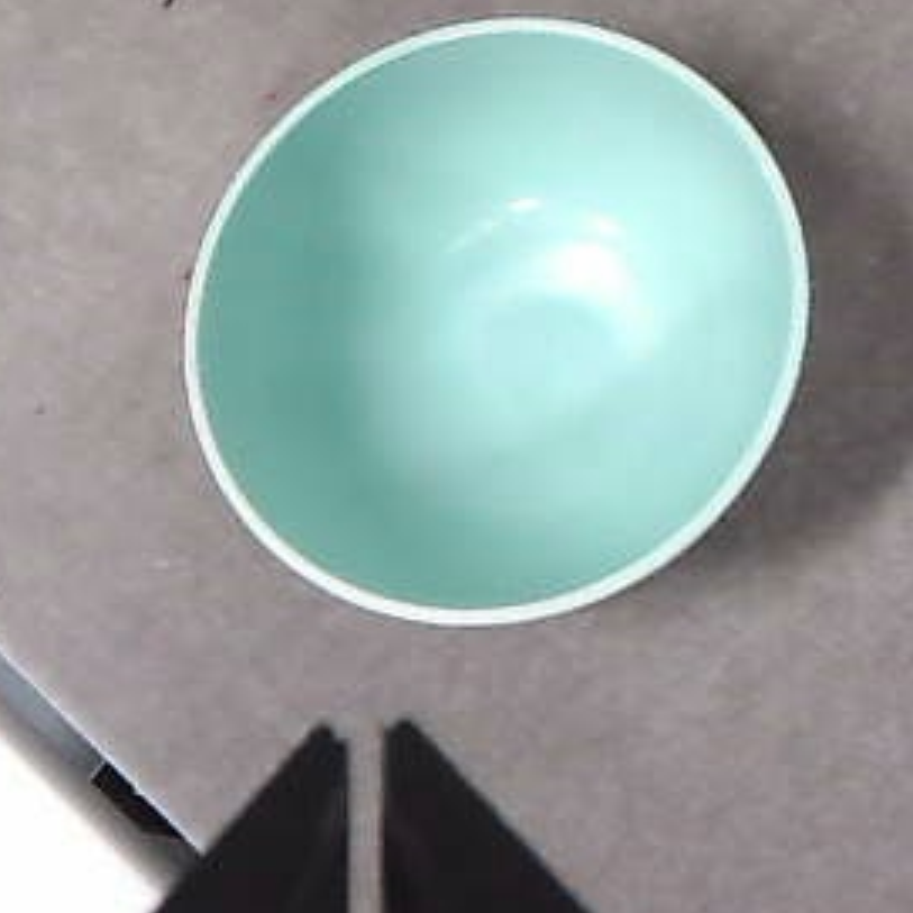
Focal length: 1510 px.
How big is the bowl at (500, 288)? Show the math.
Actual span: about 12.4 cm
Edge pixels: (186, 323), (806, 323)
Span in pixels = 806 - 186 = 620 px
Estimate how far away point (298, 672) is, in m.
0.338
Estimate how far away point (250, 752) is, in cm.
33.6
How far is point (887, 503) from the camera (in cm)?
30.7
